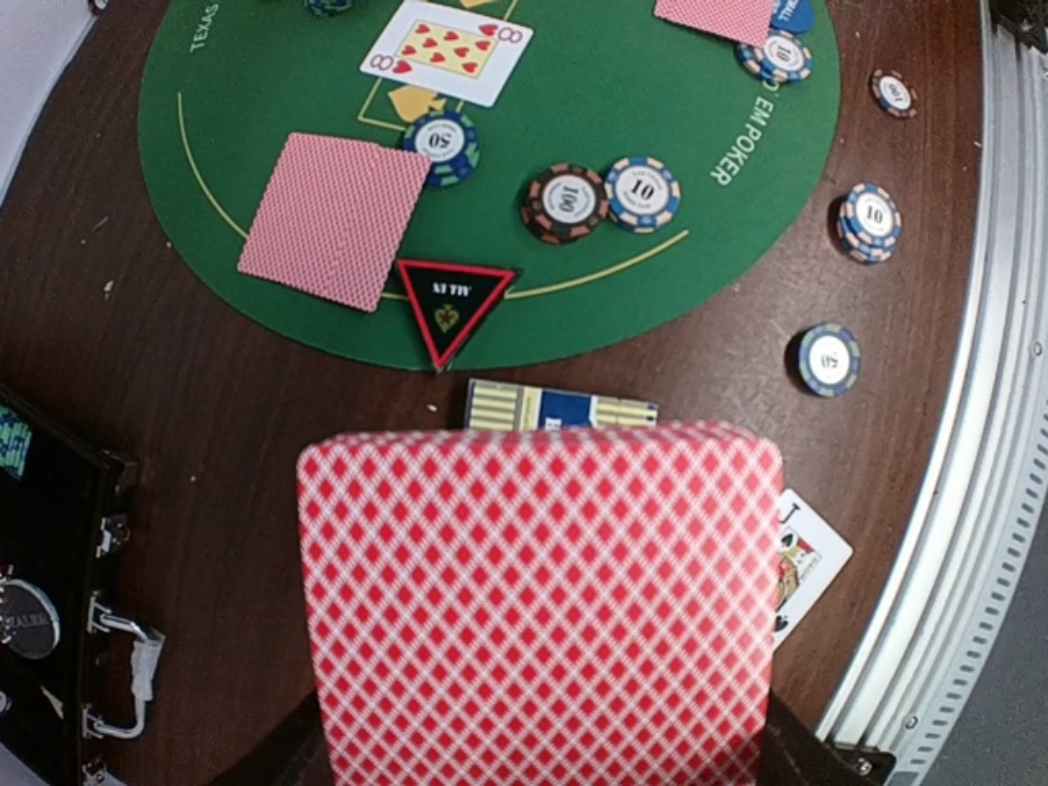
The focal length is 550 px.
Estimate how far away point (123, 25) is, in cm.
27.7
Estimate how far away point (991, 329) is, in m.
0.281
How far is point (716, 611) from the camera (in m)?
0.065
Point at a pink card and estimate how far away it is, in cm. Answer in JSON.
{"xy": [336, 208], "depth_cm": 27.1}
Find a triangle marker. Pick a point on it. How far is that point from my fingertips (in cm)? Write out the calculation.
Where the fingertips would meet: pixel (544, 694), depth: about 9.3 cm
Triangle marker: pixel (452, 295), depth: about 26.6 cm
Forward = object depth - fingertip depth = 26.6 - 9.3 = 17.3 cm
Right of the fingertips: about -4.3 cm
Down from the fingertips: about -10.9 cm
Straight-line distance = sqrt(forward^2 + right^2 + down^2) = sqrt(17.3^2 + (-4.3)^2 + (-10.9)^2) = 20.9 cm
